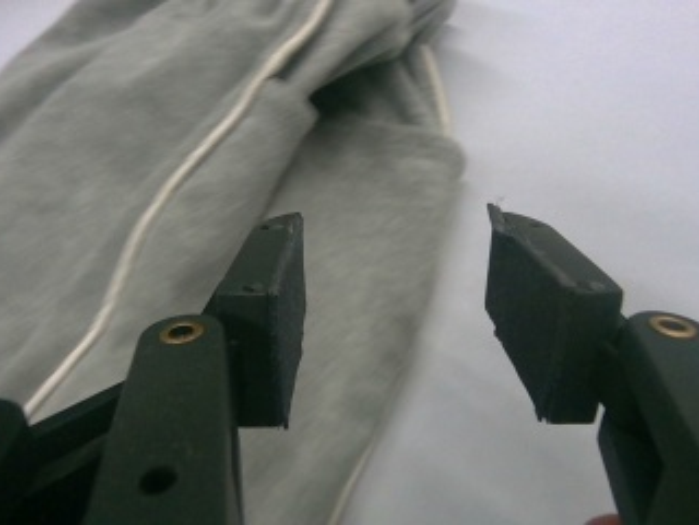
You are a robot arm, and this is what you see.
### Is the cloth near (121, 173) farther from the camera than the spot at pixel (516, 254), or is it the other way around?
cloth near (121, 173)

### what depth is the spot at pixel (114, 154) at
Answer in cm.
18.0

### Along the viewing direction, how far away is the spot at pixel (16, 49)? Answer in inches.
10.4

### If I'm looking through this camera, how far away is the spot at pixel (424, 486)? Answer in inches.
5.0

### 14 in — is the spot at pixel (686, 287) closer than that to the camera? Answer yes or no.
yes

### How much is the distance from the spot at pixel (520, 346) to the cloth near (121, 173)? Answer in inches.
6.0

